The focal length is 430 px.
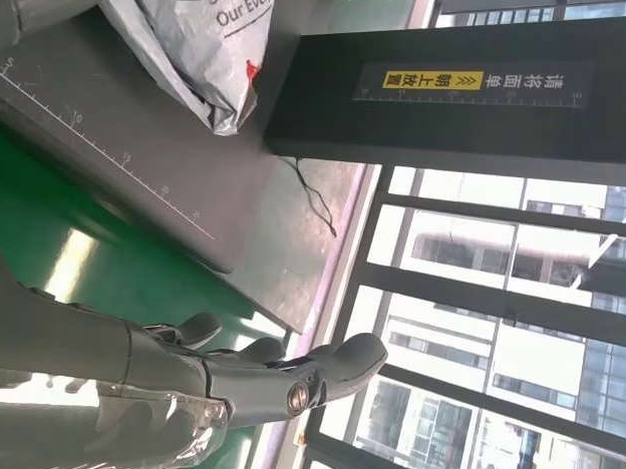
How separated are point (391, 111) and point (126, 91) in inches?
9.68

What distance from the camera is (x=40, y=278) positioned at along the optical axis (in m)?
0.32

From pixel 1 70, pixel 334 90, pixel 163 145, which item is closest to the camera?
pixel 1 70

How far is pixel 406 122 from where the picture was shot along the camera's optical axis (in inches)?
16.42

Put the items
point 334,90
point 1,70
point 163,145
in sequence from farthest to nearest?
1. point 334,90
2. point 163,145
3. point 1,70

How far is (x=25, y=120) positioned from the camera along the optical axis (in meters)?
0.23

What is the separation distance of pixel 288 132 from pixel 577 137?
25.5 centimetres

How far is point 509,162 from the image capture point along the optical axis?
38.2 cm

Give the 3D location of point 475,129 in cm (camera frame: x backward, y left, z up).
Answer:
(-39.2, -14.0, 9.1)

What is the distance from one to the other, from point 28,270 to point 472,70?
0.42m

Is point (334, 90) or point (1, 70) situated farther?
point (334, 90)

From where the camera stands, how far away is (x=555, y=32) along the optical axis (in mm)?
398

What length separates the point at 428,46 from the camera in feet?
1.43

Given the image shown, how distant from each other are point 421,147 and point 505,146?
6.7cm

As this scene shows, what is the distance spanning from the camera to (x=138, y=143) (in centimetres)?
31.0

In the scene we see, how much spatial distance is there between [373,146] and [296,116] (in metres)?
0.09

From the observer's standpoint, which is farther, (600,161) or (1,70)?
(600,161)

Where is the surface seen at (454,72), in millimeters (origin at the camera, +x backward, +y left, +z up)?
(-416, -130, 150)

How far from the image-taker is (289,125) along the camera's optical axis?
461 mm

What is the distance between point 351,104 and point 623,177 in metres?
0.23

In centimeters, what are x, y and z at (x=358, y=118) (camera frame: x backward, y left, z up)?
(-43.6, -4.4, 11.5)

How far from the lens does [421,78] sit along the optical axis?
1.400ft

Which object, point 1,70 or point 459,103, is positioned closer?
point 1,70
